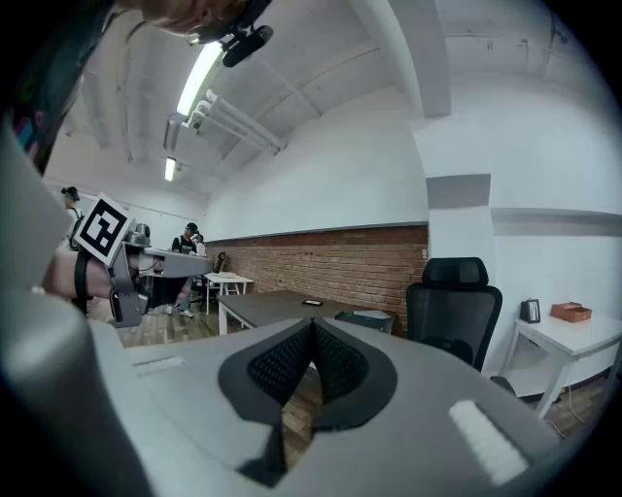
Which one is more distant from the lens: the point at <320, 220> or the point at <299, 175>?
The point at <299, 175>, I'd say.
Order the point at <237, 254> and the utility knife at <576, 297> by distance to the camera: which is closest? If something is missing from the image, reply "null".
null
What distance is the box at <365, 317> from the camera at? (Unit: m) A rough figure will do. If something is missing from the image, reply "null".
The depth is 0.7 m.
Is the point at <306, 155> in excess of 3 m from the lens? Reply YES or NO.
NO
